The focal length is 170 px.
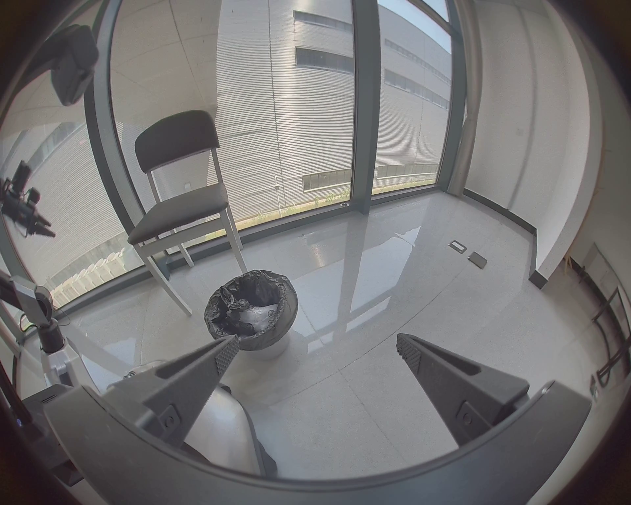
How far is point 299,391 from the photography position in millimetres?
450

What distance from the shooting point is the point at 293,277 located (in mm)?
841

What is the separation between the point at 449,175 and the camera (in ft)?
5.542

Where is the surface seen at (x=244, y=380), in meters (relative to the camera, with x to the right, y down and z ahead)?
(-0.241, 0.436, 0.469)

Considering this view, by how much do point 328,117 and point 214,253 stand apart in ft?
3.748

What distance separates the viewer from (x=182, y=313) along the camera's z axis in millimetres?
659

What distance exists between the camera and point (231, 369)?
0.496m

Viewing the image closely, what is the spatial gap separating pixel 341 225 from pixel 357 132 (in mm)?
680

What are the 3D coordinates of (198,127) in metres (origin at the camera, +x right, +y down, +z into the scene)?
(-0.519, -0.556, 0.555)

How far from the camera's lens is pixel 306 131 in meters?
0.927

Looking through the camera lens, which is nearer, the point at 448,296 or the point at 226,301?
the point at 226,301

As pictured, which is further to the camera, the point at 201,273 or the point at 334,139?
the point at 334,139

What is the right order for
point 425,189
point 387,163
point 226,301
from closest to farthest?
1. point 226,301
2. point 387,163
3. point 425,189

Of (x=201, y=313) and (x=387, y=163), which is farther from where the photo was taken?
(x=387, y=163)

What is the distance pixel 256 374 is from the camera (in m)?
0.489

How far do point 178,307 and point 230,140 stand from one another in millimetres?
912

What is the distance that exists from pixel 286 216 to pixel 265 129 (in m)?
0.596

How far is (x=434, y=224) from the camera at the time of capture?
47.12 inches

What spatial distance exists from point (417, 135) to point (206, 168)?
72.67 inches

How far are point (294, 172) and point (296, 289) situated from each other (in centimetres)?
75.3

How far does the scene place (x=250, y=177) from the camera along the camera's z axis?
37.04 inches

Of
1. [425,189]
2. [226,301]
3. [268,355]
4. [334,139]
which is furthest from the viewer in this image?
[425,189]

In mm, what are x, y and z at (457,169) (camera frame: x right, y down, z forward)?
(1737, -1003, 1563)
